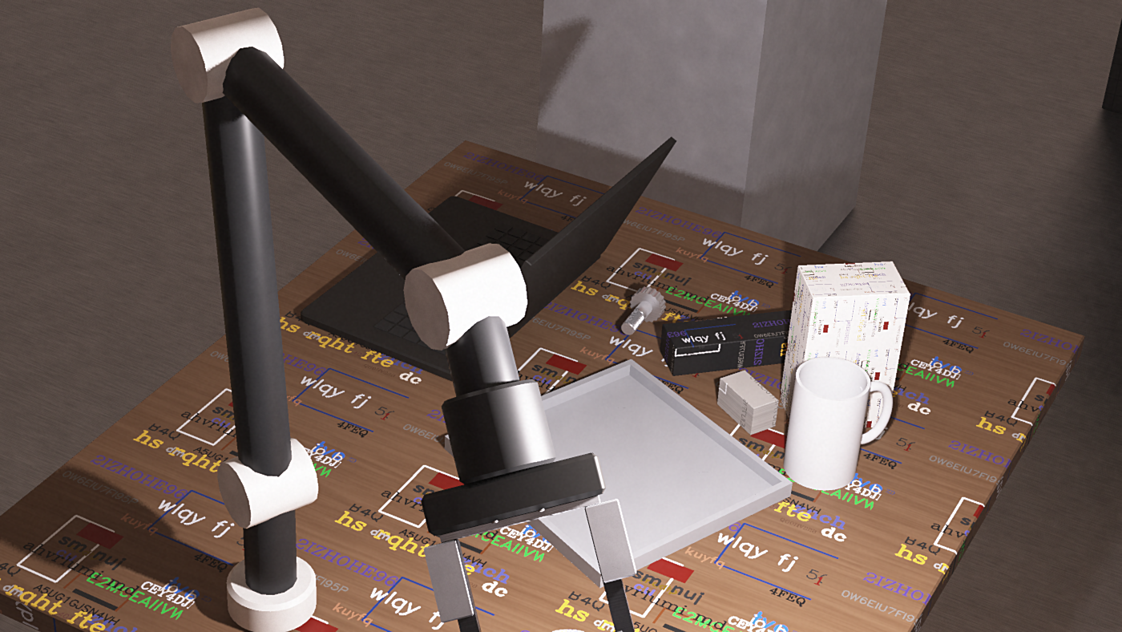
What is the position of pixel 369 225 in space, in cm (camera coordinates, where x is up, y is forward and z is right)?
(6.6, 149.8, -14.0)

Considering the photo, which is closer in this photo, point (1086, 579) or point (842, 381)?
point (842, 381)

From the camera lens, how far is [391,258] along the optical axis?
1.490 metres

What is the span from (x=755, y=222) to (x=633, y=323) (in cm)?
113.5

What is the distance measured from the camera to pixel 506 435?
4.711 feet

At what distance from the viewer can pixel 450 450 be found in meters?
2.075

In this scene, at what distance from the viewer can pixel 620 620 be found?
4.758 feet

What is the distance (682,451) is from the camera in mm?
2095

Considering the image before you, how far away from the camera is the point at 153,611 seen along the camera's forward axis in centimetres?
186.4

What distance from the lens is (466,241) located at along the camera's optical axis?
7.842 ft

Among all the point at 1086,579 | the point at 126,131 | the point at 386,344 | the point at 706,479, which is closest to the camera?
the point at 706,479

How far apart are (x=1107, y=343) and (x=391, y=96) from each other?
1498 millimetres

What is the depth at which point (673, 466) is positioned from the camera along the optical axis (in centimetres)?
207.5

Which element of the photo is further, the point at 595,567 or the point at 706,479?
the point at 706,479

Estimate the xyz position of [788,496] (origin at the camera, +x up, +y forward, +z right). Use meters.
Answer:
(-0.179, 2.047, 0.226)

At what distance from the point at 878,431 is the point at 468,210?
0.613 m

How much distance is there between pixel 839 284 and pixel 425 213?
26.82 inches
